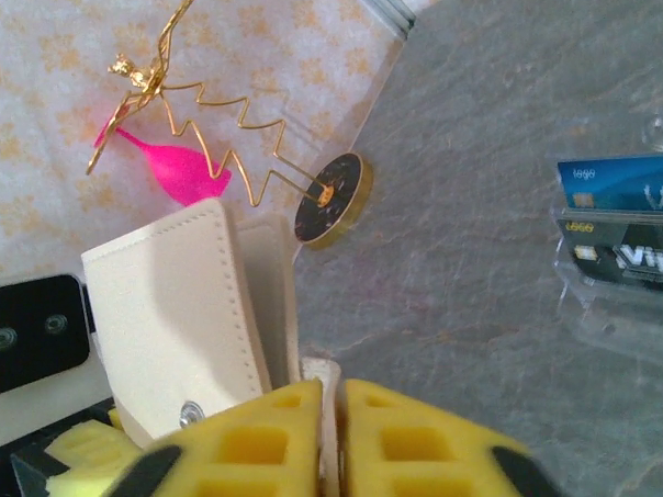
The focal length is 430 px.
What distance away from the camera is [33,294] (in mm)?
171

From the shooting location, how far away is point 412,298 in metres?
0.422

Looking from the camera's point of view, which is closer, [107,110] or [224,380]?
[224,380]

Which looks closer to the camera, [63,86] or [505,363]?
[505,363]

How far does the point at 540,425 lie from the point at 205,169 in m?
0.509

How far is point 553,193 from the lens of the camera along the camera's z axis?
349 millimetres

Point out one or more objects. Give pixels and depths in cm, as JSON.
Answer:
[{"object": "holder", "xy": [166, 309], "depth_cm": 11.3}]

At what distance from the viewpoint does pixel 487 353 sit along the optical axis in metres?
0.330

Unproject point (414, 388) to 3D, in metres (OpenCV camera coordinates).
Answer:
(0.071, 0.120, 0.369)

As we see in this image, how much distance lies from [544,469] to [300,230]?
452mm

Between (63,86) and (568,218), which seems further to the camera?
(63,86)

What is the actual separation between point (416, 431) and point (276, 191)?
67.8 centimetres

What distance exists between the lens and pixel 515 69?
0.461 metres

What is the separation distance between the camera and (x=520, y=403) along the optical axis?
0.959 ft

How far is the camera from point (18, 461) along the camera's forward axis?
141 mm

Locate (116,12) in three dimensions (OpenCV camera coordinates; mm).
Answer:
(-298, -328, 586)

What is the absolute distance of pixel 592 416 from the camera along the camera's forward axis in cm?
25.6

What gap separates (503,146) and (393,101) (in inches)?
10.83
